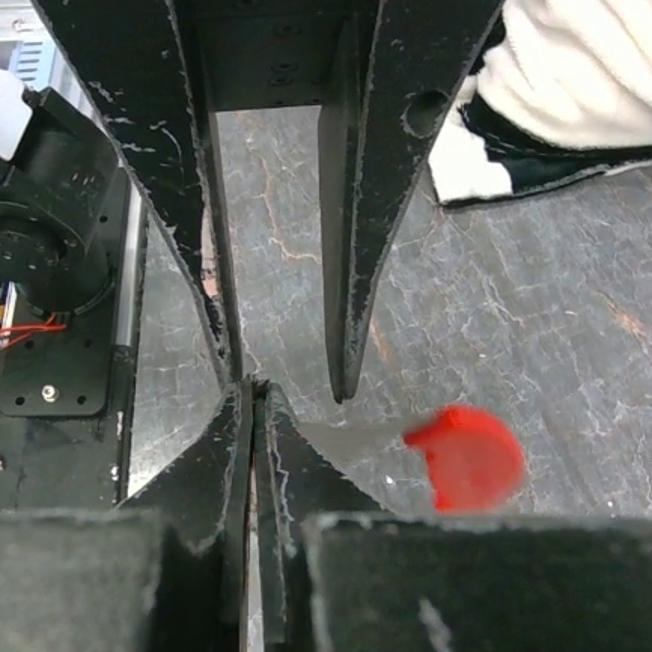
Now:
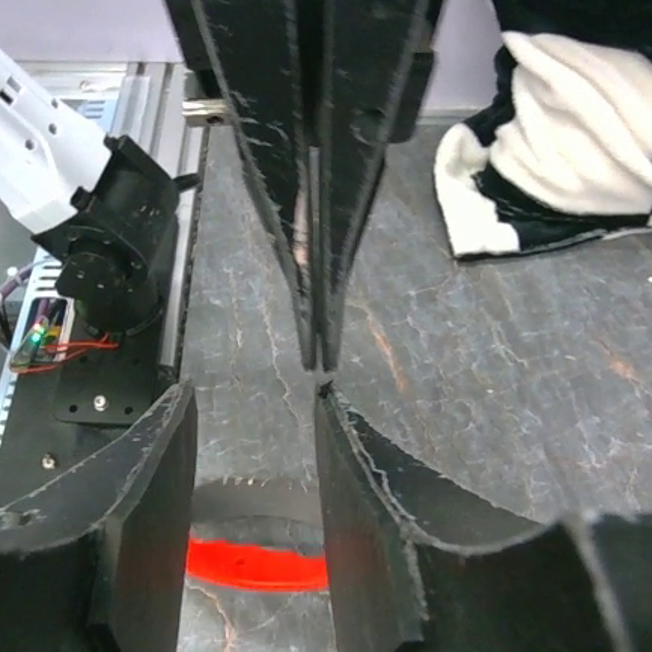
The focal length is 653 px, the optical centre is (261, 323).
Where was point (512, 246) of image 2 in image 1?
[504, 188]
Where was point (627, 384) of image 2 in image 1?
[633, 340]
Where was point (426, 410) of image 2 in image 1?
[413, 380]
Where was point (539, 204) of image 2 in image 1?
[534, 138]
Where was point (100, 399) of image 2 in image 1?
[49, 389]
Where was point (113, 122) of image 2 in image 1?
[52, 67]
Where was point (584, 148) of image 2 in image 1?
[585, 72]
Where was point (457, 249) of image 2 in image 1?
[442, 195]
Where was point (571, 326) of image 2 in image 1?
[571, 276]
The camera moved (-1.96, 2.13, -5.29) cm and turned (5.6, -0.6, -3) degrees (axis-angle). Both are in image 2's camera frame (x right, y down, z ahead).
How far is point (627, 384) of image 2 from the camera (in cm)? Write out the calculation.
In image 1: (633, 340)
Lens distortion: small
Without the rotation = (633, 340) rotated by (-5.6, 0.6, 3) degrees = (642, 425)
Shift in y = 425 - 384 = 41 px
Pixels from centre = 425 - 323 = 102 px
Depth = (focal length * move down - pixels from centre * move ahead) / shift = (653 * 2.13 - 102 * (-5.29)) / 41 = (1390.89 - (-539.58)) / 41 = 1930.47 / 41 = 47.1 cm
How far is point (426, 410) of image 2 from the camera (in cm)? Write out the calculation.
In image 1: (413, 380)
Lens distortion: small
Without the rotation = (413, 380) rotated by (-5.6, 0.6, 3) degrees = (417, 454)
Shift in y = 454 - 410 = 44 px
Pixels from centre = 454 - 323 = 131 px
Depth = (focal length * move down - pixels from centre * move ahead) / shift = (653 * 2.13 - 131 * (-5.29)) / 44 = (1390.89 - (-692.99)) / 44 = 2083.88 / 44 = 47.4 cm
